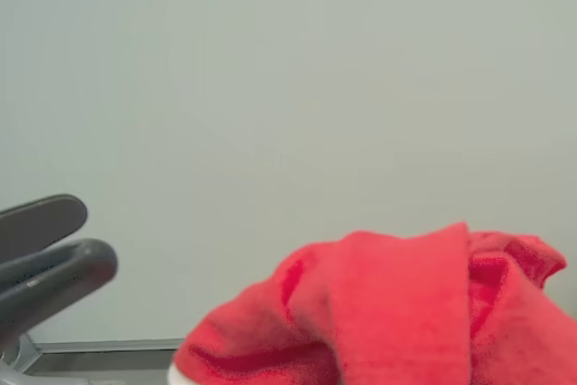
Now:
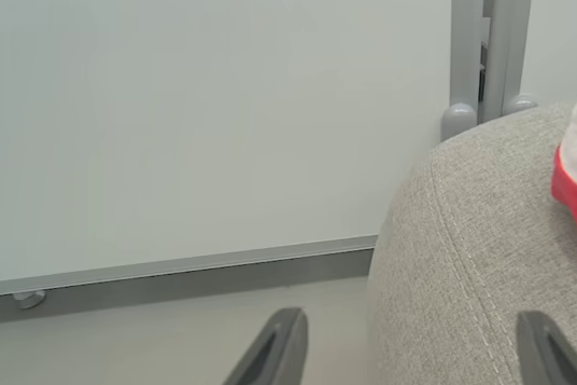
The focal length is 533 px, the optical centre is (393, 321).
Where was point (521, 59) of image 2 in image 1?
out of view
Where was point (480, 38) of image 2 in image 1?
out of view
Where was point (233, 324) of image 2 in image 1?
out of view
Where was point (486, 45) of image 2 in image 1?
out of view
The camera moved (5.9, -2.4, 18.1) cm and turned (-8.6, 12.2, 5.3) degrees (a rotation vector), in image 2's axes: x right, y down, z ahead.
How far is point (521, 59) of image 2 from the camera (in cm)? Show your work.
Same point in image 1: out of view, so can't triangulate
Depth ≈ 56.6 cm
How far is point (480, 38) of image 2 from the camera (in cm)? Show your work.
Same point in image 1: out of view, so can't triangulate
Depth ≈ 54.8 cm
